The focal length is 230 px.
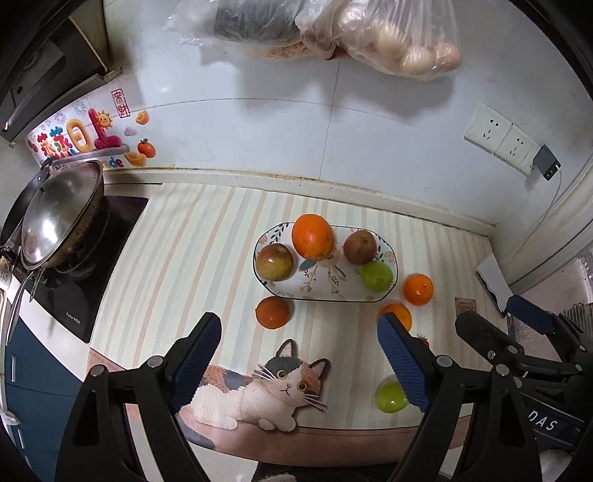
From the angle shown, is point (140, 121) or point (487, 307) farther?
point (487, 307)

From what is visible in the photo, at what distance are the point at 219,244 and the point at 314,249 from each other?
20.4cm

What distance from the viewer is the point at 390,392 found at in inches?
11.33

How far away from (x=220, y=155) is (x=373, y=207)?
0.384 m

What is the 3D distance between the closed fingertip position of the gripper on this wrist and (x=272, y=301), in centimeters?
23.2

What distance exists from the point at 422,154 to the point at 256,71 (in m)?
0.351

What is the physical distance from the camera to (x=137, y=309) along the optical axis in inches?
14.37

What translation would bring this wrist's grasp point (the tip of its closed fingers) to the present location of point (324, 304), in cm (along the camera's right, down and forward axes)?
(4.8, 6.2, 27.4)

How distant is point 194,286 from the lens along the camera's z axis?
403 mm

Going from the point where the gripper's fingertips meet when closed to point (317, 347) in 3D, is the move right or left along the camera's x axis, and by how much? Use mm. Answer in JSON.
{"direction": "right", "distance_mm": 33}

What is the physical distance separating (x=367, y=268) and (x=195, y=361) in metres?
0.355

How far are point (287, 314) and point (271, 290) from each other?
2.02 inches

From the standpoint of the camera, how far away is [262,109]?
357 millimetres

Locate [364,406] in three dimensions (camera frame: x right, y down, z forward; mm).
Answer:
(115, 266, 312)

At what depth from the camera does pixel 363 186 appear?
0.496 m

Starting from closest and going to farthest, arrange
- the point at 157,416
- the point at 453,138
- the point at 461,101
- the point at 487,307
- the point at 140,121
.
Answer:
the point at 157,416, the point at 461,101, the point at 453,138, the point at 140,121, the point at 487,307

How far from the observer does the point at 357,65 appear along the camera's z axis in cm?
26.0

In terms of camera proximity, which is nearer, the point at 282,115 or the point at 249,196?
the point at 282,115

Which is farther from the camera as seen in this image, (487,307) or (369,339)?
(487,307)

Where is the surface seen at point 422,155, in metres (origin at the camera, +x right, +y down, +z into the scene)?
(0.254, -0.195, 0.384)

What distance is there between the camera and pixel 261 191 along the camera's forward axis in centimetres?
53.2

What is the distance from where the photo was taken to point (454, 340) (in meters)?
0.372

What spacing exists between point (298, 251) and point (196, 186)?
1.103ft

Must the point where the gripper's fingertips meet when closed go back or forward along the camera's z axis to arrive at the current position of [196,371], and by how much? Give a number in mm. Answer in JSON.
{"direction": "back", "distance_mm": 50}

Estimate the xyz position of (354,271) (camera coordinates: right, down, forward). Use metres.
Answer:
(0.110, 0.040, 0.433)

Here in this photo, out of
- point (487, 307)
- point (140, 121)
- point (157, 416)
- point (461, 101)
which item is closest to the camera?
point (157, 416)

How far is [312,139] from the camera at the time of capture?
0.408 metres
